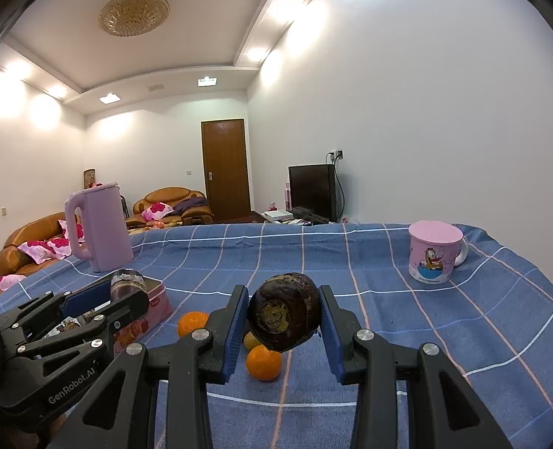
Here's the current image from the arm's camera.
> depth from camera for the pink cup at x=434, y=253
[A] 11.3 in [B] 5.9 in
[A]
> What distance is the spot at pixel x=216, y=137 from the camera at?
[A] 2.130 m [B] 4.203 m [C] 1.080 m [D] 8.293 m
[B]
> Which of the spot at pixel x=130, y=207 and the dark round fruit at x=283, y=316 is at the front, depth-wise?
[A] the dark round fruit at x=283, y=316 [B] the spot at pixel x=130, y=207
[A]
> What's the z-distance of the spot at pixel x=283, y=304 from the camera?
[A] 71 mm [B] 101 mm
[B]
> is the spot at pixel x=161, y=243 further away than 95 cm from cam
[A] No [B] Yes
[A]
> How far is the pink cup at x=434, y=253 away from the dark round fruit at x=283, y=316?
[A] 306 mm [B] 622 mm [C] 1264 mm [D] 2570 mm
[A]
